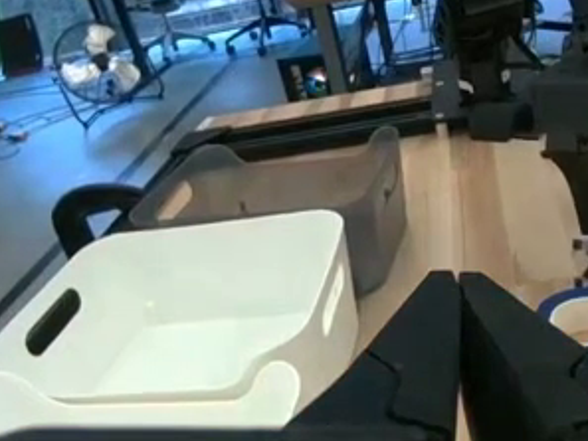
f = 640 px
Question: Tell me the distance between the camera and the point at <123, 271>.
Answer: The camera sees the point at <123, 271> at a depth of 49.2 centimetres.

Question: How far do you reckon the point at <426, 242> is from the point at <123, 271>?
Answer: In the real scene, the point at <426, 242> and the point at <123, 271> are separated by 23.0 centimetres, point to point.

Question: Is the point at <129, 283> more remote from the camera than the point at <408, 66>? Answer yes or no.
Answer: No

